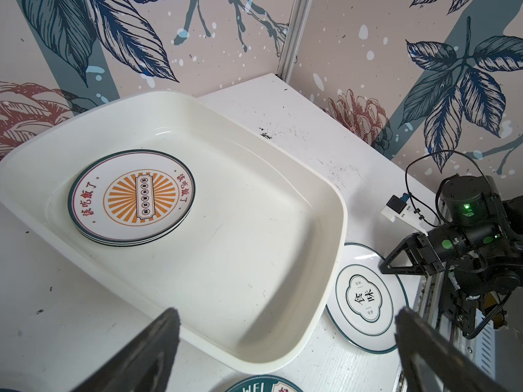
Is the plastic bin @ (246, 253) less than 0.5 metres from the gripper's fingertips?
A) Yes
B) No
A
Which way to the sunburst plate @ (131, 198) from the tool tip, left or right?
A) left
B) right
A
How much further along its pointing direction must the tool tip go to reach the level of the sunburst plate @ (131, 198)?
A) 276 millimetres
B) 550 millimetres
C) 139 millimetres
A
